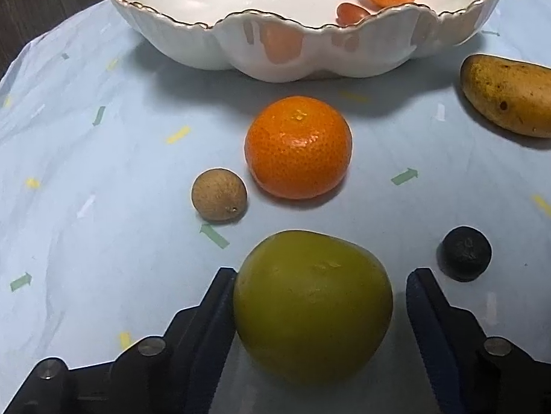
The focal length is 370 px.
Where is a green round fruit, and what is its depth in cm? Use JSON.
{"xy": [313, 297], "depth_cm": 8.9}
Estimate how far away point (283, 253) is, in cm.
9.8
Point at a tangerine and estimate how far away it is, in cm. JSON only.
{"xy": [299, 142], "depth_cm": 14.1}
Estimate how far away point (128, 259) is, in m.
0.138
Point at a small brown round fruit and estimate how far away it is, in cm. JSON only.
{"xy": [219, 194], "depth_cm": 14.2}
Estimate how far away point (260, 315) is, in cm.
9.1
